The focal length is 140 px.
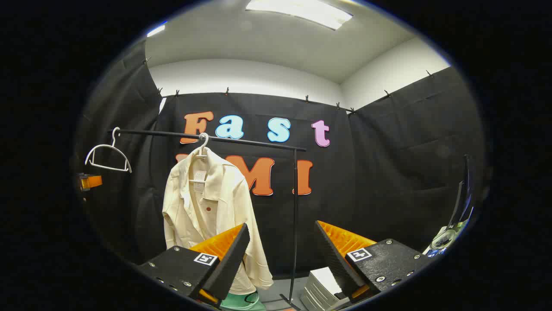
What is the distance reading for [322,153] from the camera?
1239 millimetres

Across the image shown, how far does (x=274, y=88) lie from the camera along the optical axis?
1.980 meters

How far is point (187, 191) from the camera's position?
0.422m

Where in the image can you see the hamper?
(241, 300)

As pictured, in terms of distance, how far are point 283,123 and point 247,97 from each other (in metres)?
0.499

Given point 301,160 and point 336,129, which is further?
point 336,129

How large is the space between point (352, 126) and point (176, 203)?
176.2 cm

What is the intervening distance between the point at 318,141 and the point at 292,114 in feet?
1.252

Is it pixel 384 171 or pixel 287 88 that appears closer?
pixel 384 171

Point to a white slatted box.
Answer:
[321, 289]

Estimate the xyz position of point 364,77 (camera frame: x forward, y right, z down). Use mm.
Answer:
(1764, 1657, -1756)

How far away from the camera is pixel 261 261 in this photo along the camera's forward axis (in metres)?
0.342

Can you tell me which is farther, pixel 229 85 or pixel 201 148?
pixel 229 85

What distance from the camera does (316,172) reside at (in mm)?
1184

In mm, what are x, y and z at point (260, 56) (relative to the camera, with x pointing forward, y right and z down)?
(1890, -310, -2181)

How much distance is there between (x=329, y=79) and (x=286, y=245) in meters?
3.463

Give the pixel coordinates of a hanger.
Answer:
(107, 156)

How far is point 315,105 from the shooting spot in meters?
1.384

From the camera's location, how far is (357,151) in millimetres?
1286

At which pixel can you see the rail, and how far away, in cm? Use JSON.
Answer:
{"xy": [221, 139], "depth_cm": 52.6}

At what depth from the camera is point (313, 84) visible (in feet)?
7.424
